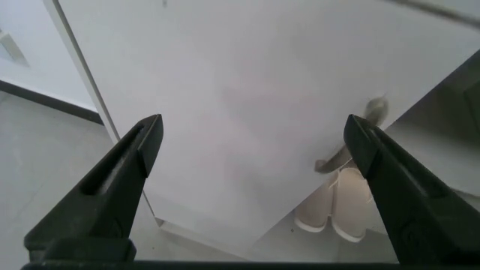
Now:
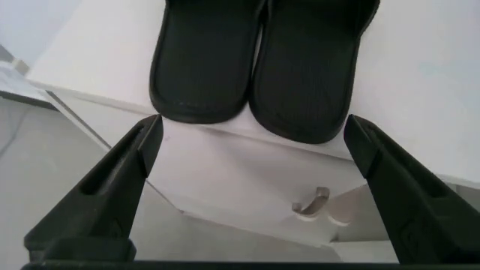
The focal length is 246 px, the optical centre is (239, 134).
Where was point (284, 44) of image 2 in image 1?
out of view
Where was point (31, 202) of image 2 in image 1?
out of view
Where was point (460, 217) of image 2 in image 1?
on the gripper
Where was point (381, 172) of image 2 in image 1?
on the gripper
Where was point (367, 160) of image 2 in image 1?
on the gripper
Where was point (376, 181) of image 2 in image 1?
on the gripper
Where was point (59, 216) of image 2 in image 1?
on the gripper
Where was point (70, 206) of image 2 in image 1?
on the gripper
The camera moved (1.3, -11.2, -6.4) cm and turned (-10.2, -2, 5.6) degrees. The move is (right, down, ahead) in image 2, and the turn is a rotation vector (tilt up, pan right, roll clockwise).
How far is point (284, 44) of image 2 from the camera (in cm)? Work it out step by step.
Same point in image 1: out of view, so can't triangulate
Depth by eye ≈ 20.2 cm
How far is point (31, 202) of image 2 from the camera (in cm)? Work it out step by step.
Same point in image 1: out of view, so can't triangulate
Depth by eye ≈ 77.8 cm
